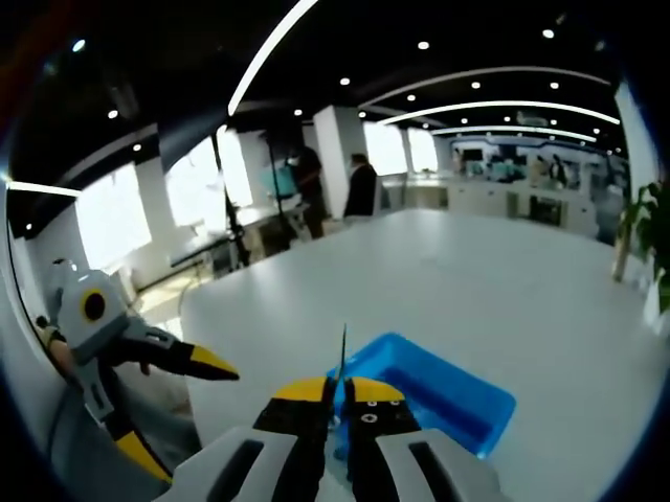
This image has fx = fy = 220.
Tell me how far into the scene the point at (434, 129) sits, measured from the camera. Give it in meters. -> 4.89
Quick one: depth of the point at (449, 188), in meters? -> 2.34
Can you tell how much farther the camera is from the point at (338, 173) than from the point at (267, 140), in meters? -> 2.32
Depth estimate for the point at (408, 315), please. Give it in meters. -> 0.35
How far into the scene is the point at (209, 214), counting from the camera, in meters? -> 0.88
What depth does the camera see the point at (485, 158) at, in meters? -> 3.67
